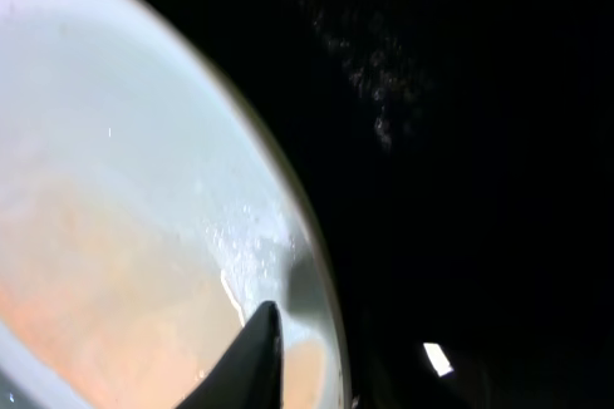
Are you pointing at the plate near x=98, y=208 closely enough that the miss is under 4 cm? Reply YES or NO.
NO
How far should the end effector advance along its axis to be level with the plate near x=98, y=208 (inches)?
approximately 1.5 in
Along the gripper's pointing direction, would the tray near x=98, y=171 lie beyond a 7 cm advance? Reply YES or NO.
NO
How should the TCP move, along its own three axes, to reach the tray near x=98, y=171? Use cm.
left: 6.2 cm, up: 2.4 cm, forward: 3.8 cm
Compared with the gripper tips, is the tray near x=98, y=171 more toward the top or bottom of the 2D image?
top
